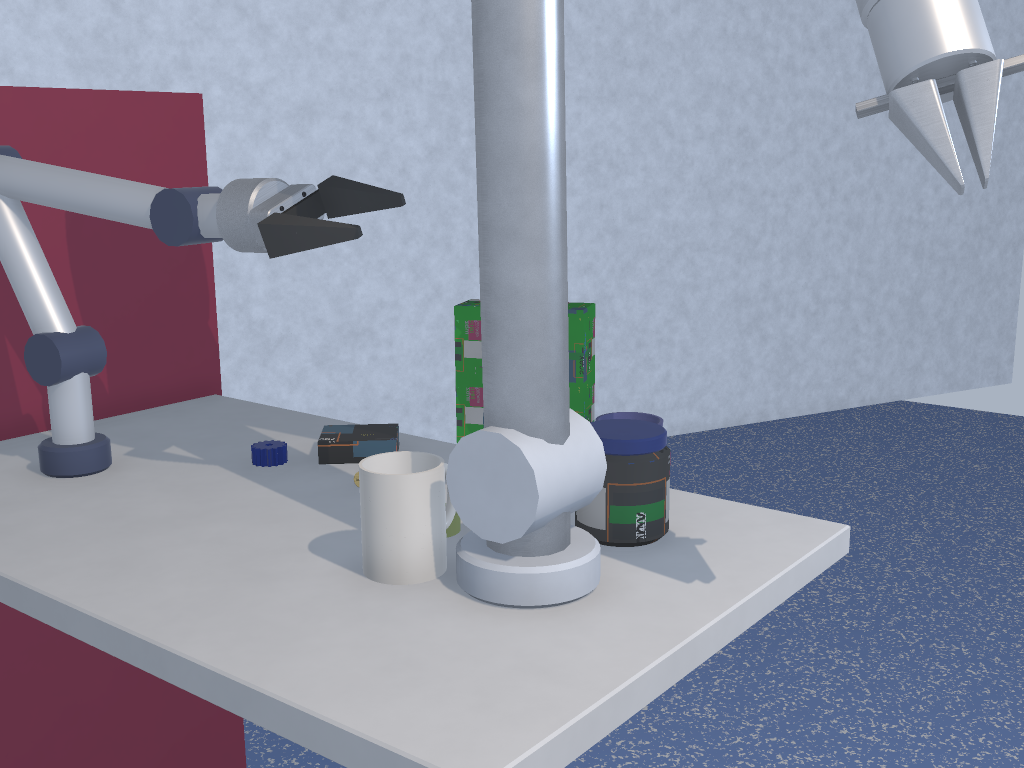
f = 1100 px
How far from the gear at x=269, y=453 is the jar at x=630, y=485? Give it in feet.

1.6 ft

Where along the depth axis is the mug at x=404, y=517, counting from the camera? Give it in feet.

3.0 ft

Is it more than 6.9 ft from the camera to the gear at x=269, y=453?

No

The jar at x=630, y=485 or the box at x=356, y=442: which one is nearer the camera?

The jar

From where this photo was taken, how far away is the spot at x=402, y=697? Give it in feet.

2.4 ft

Is the spot at x=682, y=700 more remote from the camera than the spot at x=320, y=254?

No

